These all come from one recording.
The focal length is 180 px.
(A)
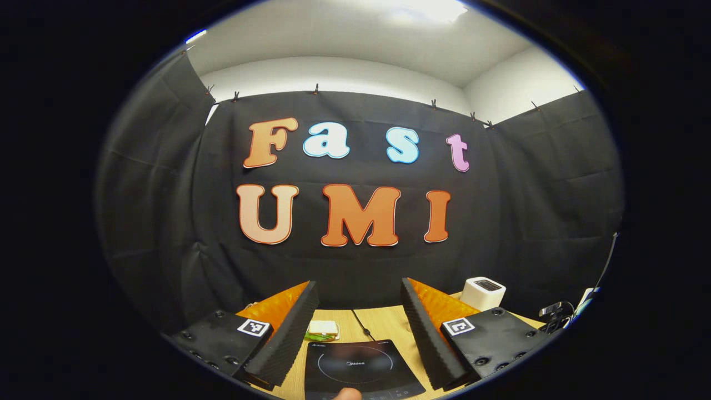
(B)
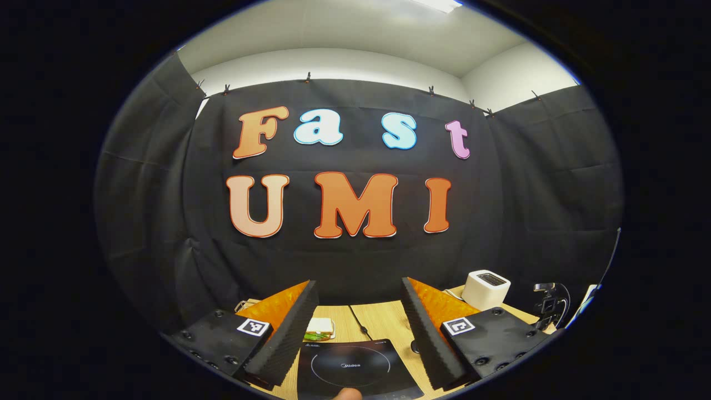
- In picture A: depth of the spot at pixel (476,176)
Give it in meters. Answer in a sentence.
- The spot at pixel (476,176) is at a depth of 0.947 metres.
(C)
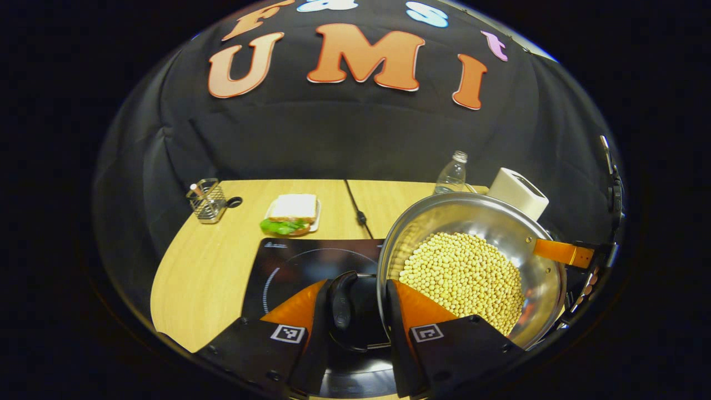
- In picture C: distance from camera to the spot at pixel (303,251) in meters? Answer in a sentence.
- As far as I can tell, the spot at pixel (303,251) is 0.295 metres from the camera.
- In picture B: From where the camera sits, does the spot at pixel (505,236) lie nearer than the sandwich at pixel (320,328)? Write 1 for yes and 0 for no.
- 0
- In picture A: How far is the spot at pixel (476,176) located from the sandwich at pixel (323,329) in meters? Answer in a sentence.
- The spot at pixel (476,176) and the sandwich at pixel (323,329) are 1.241 metres apart.
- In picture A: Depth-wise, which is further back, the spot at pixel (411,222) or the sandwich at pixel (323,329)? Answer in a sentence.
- Of the spot at pixel (411,222) and the sandwich at pixel (323,329), the camera is farther from the spot at pixel (411,222).
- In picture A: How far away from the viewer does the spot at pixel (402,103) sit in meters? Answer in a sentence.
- The spot at pixel (402,103) sits 0.951 metres from the camera.
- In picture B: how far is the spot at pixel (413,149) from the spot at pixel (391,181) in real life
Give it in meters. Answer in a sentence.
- The spot at pixel (413,149) lies at a distance from the spot at pixel (391,181) of about 0.235 metres.
